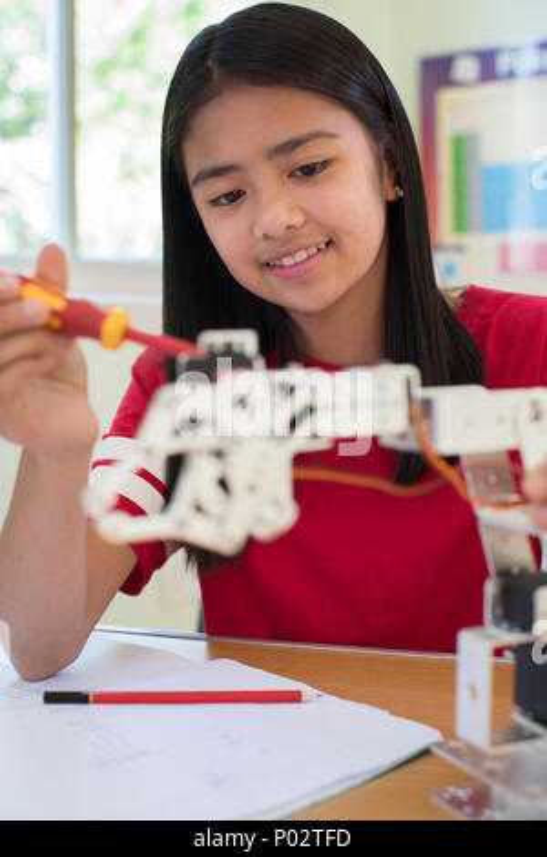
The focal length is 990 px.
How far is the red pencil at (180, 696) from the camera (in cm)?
78.3
